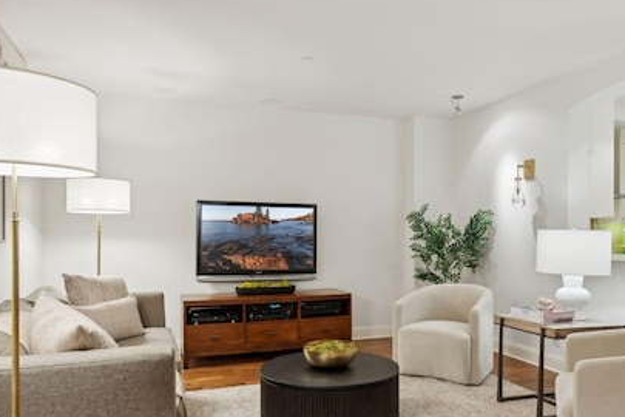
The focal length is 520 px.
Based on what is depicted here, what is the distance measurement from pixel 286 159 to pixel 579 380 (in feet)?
13.7

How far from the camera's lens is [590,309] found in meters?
4.12

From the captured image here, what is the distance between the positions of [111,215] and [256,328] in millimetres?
1852

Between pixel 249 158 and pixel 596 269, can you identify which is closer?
pixel 596 269

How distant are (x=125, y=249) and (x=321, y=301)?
203cm

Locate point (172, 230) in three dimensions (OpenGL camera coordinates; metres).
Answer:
(-1.44, -0.24, -5.48)

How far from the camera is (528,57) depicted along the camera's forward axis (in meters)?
4.01

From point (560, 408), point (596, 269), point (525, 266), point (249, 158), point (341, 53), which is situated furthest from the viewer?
point (249, 158)

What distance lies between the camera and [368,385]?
2872 millimetres

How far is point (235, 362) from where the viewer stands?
4925mm

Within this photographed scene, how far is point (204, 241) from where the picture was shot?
5.44 meters

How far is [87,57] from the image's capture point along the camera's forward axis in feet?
14.0

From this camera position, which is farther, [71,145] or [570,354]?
[570,354]

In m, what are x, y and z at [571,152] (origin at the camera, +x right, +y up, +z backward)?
(2.21, 0.48, -4.32)

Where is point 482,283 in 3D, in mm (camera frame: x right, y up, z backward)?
(1828, -807, -5426)

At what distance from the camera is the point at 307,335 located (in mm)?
5177

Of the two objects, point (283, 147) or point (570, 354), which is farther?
point (283, 147)

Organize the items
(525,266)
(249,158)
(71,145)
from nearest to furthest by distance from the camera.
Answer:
1. (71,145)
2. (525,266)
3. (249,158)

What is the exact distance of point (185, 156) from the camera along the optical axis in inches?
219

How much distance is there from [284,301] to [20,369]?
3.48 m

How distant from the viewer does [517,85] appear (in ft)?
15.6

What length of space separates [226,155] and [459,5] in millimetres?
3172

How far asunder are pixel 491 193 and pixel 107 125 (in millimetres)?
3967
